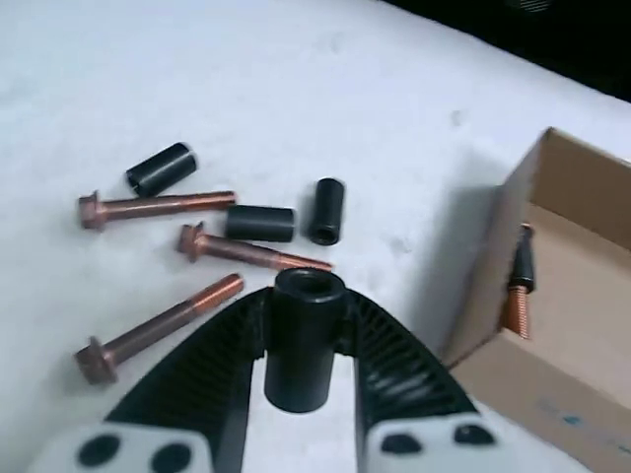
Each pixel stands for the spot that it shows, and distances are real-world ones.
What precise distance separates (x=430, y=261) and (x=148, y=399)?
179 mm

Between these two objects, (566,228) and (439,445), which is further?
(566,228)

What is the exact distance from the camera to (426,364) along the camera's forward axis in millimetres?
98

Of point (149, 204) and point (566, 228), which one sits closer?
point (149, 204)

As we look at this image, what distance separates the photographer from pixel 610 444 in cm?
17.3

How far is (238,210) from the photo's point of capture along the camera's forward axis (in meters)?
0.21

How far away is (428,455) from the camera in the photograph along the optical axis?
0.07 meters

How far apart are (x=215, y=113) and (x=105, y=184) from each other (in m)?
0.08

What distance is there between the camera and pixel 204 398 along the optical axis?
0.284 feet

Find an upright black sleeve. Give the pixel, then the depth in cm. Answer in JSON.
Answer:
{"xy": [301, 336], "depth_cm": 12.3}

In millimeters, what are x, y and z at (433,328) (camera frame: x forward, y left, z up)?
(216, -52, -44)

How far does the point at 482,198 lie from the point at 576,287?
72mm

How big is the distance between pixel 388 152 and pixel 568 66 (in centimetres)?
37.8

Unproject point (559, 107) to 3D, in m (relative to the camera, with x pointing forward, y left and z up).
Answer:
(0.352, -0.184, 0.102)

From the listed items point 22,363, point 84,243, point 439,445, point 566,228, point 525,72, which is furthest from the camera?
point 525,72

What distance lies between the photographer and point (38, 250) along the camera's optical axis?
199 mm

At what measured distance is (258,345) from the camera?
0.395 ft

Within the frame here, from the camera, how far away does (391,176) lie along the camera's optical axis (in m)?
0.27
